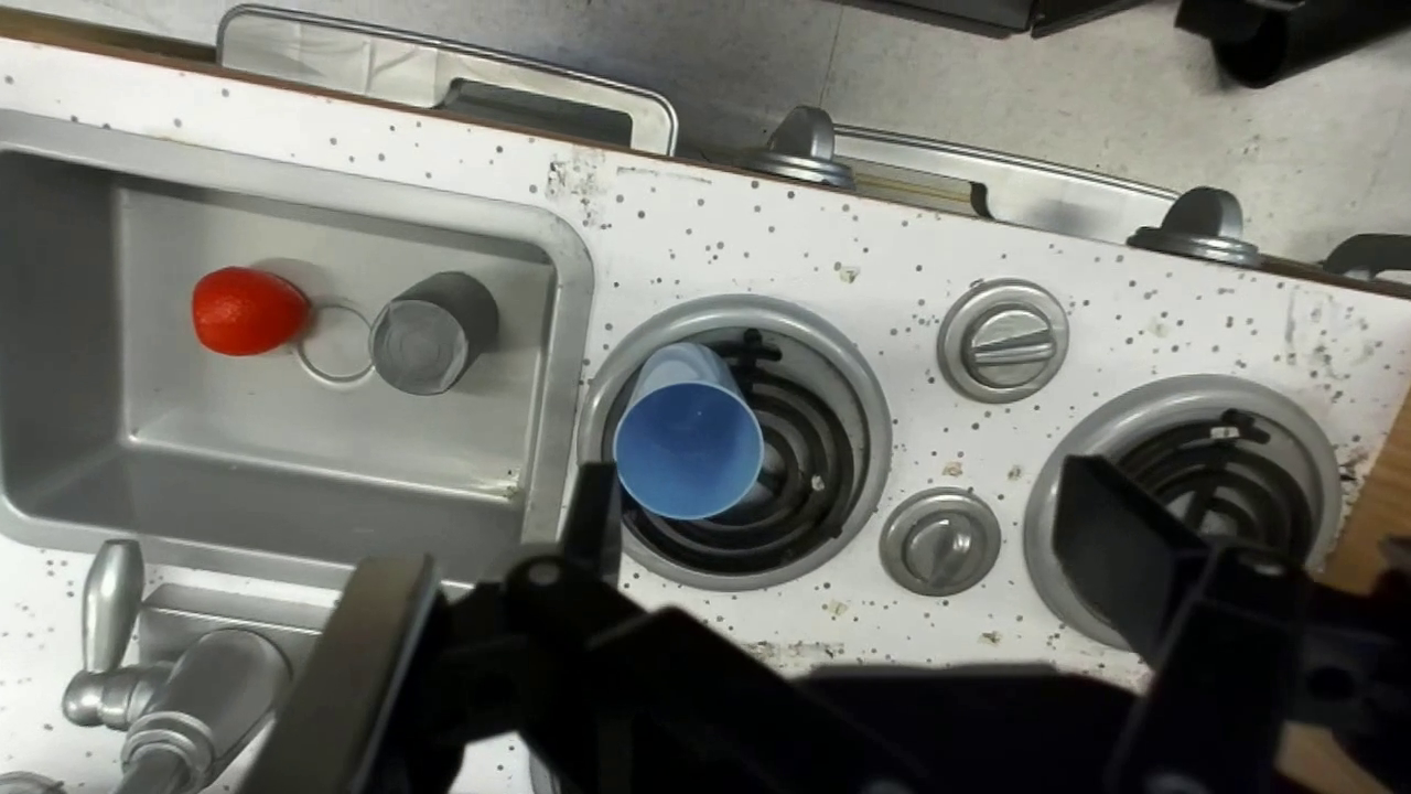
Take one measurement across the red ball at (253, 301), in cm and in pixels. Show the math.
True size: about 4.0 cm
Edge pixels: (253, 268), (253, 355)
Size in pixels = 355 - 268 = 87 px
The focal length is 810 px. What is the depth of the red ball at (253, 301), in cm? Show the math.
Depth = focal length * true size / size in pixels = 810 * 4.0 / 87 = 37.2 cm
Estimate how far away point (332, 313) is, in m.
0.395
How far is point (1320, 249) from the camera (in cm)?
87.9
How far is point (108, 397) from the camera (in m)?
0.400
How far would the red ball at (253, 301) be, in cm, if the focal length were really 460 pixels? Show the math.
Depth = focal length * true size / size in pixels = 460 * 4.0 / 87 = 21.1 cm
